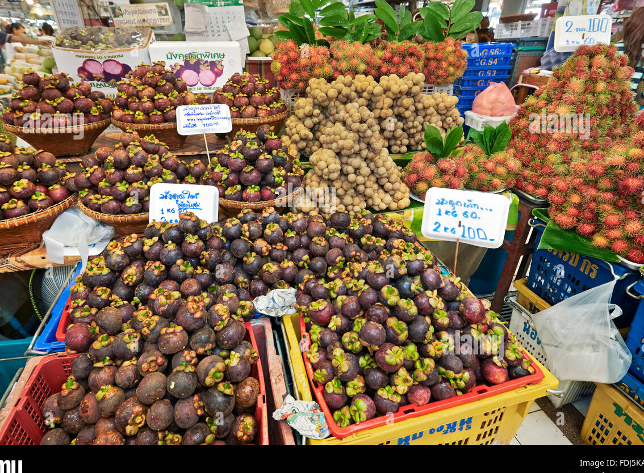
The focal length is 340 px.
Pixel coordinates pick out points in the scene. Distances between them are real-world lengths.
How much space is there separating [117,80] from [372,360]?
388 cm

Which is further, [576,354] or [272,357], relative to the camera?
[576,354]

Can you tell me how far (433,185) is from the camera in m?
2.10

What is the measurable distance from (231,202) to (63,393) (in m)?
1.06

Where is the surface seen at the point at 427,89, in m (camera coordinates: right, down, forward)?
(0.81, -1.14, 2.65)

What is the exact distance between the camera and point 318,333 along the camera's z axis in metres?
1.22

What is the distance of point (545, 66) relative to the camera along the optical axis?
4246 mm

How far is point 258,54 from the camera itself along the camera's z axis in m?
4.88

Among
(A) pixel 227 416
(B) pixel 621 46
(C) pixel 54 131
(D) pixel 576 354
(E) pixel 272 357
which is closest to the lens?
(A) pixel 227 416

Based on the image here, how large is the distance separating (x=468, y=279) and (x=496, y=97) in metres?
1.56

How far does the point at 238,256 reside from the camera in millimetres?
1451

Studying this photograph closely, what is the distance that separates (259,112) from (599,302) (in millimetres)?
2225

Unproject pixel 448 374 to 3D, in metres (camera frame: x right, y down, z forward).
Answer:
(0.40, 0.44, 1.13)

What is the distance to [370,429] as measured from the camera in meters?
1.03

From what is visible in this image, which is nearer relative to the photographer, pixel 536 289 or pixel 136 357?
pixel 136 357

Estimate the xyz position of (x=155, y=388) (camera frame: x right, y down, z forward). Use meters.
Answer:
(-0.48, 0.43, 0.97)

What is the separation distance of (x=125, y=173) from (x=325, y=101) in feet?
3.96

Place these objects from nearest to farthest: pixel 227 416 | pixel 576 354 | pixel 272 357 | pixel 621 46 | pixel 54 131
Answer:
pixel 227 416 < pixel 272 357 < pixel 576 354 < pixel 54 131 < pixel 621 46

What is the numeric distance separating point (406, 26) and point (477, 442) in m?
2.86

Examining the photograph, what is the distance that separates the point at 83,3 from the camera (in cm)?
416

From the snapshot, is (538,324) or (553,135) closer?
(538,324)

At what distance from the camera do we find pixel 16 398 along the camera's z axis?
1.03m

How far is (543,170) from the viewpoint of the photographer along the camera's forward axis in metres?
2.09
